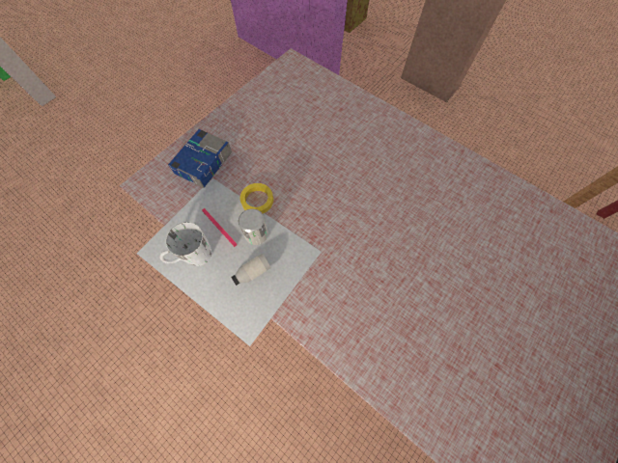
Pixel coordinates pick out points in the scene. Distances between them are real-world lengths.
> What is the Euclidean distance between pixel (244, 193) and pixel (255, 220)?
17.5 centimeters.
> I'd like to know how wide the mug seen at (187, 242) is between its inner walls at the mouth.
9.7 centimeters.
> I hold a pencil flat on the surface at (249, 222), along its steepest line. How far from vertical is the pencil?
90°.
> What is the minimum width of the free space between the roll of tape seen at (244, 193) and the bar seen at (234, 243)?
9.4 centimeters.
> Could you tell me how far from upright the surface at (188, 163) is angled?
90°.
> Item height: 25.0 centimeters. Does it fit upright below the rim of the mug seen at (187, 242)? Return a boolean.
False
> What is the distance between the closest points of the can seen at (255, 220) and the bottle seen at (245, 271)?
4.2 centimeters.
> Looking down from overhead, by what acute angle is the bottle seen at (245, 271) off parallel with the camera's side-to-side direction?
34°.
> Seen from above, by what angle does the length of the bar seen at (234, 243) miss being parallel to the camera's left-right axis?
47°.
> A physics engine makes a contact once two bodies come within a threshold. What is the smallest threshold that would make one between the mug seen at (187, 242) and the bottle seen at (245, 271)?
9.6 centimeters.
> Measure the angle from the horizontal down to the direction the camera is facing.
66°.
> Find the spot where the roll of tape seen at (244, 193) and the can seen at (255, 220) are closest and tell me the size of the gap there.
3.4 centimeters.
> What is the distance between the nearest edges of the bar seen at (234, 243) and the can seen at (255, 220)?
3.1 centimeters.
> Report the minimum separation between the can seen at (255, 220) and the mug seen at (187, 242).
10.0 centimeters.
